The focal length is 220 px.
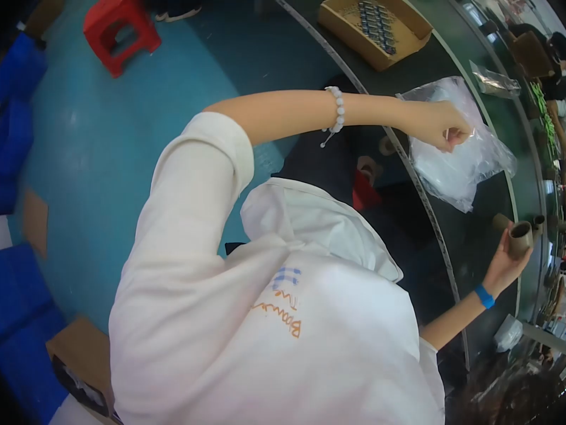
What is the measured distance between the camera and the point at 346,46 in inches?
11.72

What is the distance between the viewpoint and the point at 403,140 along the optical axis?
316 mm

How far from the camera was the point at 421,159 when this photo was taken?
0.316m

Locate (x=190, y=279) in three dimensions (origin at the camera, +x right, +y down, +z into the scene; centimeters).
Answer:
(-5.4, 3.9, 11.4)

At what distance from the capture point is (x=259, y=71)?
104.2cm

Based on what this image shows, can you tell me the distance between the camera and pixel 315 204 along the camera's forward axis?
40.1 centimetres

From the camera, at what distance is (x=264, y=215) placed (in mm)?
402

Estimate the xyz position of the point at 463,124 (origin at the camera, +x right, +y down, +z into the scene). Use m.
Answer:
(0.251, -0.124, 0.207)

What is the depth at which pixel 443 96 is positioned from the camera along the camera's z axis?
0.294 metres

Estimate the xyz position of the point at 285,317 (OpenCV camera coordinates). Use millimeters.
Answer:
(1, 78, 147)

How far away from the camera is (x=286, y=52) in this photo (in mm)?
1006

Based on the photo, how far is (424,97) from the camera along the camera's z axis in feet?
0.949
